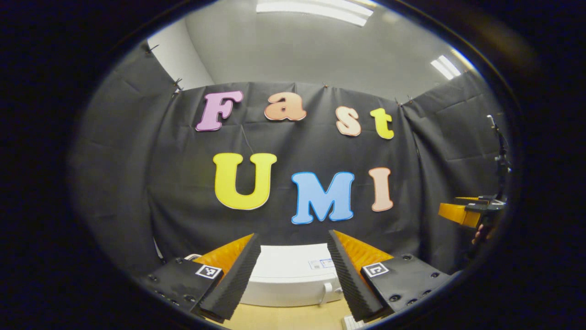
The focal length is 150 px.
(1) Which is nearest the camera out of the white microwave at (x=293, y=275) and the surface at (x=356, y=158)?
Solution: white microwave at (x=293, y=275)
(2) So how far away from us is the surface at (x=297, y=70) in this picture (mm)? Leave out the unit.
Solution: 1833
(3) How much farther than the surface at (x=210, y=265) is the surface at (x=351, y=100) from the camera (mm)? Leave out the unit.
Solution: 890
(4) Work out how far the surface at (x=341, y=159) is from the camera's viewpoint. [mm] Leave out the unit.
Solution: 815
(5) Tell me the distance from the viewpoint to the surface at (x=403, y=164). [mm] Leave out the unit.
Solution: 853
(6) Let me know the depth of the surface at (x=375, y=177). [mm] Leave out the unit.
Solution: 815
